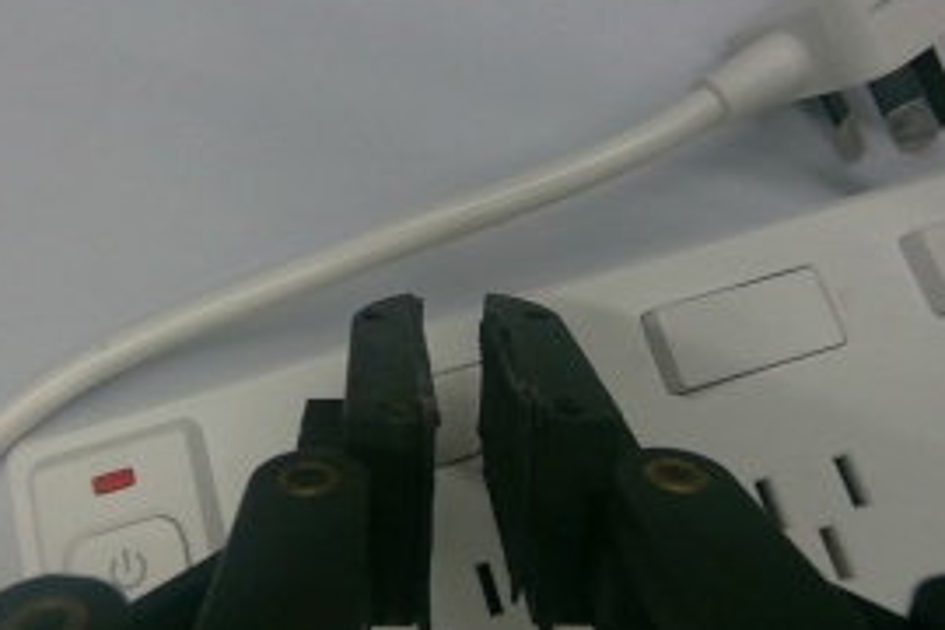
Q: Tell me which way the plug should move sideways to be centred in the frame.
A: Left
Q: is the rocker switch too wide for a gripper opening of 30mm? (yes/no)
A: No
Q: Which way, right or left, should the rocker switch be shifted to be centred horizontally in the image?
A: Left
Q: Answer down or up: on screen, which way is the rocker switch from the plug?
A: Down
